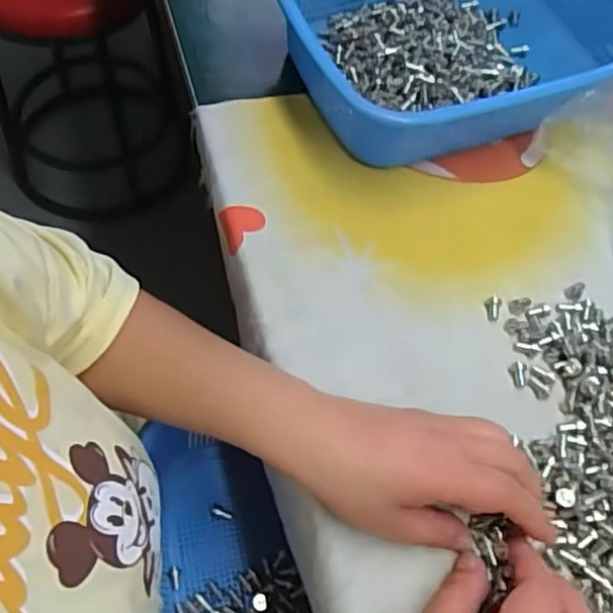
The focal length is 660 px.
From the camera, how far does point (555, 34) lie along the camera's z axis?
2.057 feet

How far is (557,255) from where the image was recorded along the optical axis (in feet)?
1.588

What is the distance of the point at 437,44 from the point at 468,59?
0.095ft

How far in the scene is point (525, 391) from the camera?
1.397ft

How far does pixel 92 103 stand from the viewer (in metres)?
1.514

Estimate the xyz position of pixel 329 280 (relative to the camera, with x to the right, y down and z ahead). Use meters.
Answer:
(0.015, -0.018, 0.451)

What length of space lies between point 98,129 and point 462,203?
117.4 cm

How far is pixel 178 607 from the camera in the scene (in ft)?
1.522

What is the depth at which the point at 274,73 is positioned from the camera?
0.611m

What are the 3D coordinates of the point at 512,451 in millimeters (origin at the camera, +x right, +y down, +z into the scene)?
(110, 78, 358)

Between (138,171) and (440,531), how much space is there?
1.211m

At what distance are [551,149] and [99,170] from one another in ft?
3.660

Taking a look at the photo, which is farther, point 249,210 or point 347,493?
point 249,210

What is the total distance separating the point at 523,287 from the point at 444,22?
0.259m

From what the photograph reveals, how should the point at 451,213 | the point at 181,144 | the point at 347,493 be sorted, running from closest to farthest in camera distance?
the point at 347,493 → the point at 451,213 → the point at 181,144

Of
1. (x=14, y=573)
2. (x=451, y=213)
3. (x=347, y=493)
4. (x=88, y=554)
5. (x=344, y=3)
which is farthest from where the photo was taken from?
(x=344, y=3)

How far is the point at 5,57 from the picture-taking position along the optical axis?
1389 millimetres

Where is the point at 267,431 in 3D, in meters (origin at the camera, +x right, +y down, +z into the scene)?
(-0.021, 0.067, 0.351)

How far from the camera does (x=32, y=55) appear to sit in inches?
55.49

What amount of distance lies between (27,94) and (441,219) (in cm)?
129.5

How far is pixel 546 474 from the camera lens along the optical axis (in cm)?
39.3

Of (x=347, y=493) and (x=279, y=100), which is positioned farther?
(x=279, y=100)
